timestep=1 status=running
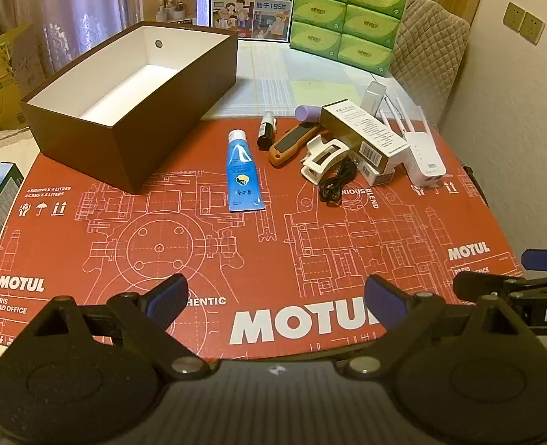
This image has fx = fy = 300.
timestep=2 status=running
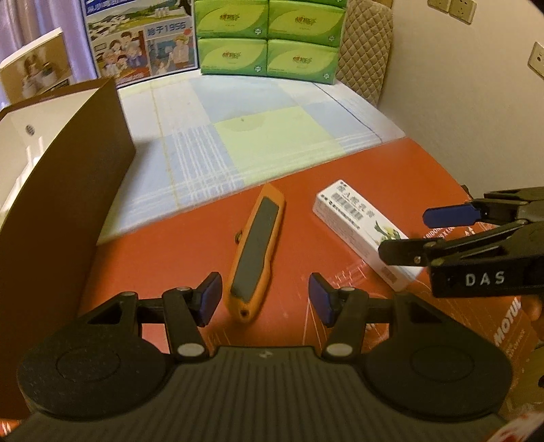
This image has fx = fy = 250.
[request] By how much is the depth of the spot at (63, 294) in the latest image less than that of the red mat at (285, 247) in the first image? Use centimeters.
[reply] 20.2 cm
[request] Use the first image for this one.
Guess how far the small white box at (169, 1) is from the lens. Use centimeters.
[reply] 52.3 cm
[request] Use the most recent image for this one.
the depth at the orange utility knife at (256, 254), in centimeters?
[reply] 21.2 cm
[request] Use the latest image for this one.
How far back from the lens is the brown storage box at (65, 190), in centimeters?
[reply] 16.7 cm
